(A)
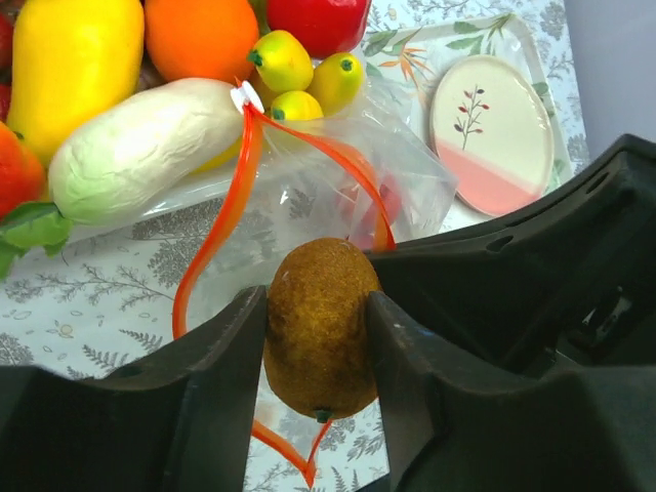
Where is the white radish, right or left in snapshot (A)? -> left
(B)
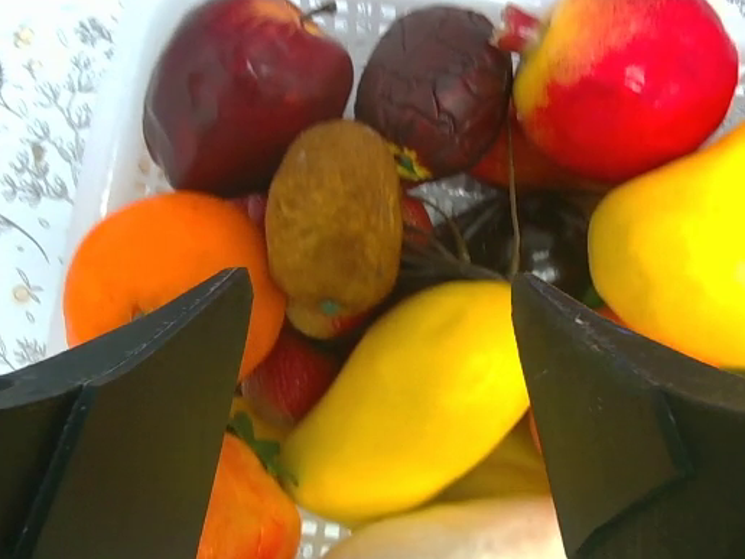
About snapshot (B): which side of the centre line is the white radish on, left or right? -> right
